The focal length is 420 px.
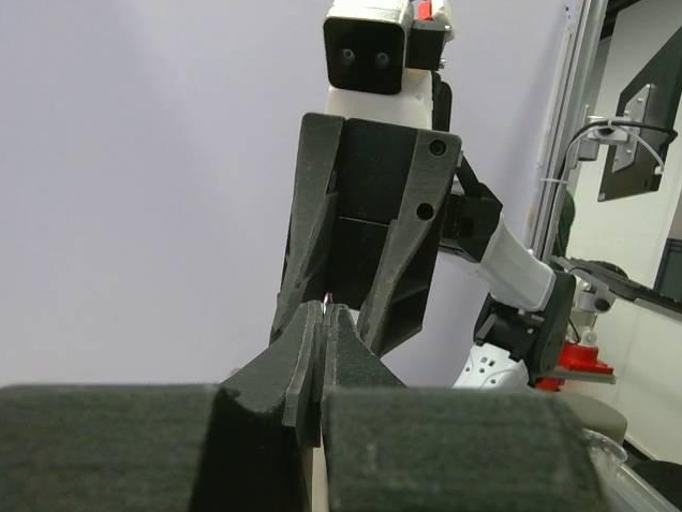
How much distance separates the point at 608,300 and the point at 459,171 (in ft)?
2.039

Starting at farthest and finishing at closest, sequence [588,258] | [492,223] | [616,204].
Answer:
[588,258] → [616,204] → [492,223]

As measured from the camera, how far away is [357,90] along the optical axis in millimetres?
229

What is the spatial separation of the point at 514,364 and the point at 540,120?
443 mm

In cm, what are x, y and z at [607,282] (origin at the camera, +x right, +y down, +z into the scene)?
(42.9, 4.3, 66.7)

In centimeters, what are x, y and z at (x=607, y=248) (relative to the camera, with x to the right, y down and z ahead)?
(176.8, -5.0, 274.9)

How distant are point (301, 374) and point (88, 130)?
0.689 meters

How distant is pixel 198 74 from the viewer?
0.628m

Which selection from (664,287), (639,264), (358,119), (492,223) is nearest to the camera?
(358,119)

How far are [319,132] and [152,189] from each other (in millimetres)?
526

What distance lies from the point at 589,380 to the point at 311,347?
4.664 feet

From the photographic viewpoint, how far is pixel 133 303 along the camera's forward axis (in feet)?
2.235

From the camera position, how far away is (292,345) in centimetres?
10.4

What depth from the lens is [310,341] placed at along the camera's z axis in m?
0.108

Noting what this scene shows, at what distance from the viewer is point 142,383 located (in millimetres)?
699

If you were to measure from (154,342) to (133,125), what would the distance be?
34.6cm

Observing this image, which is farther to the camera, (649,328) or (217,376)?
(649,328)

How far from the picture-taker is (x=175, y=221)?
66.5 cm

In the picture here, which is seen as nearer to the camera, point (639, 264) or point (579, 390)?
point (639, 264)

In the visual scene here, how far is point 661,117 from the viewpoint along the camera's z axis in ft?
1.792

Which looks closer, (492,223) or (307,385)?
(307,385)

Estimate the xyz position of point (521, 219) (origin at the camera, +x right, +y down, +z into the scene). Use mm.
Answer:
(315, -63, 727)

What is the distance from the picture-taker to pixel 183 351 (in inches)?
27.54
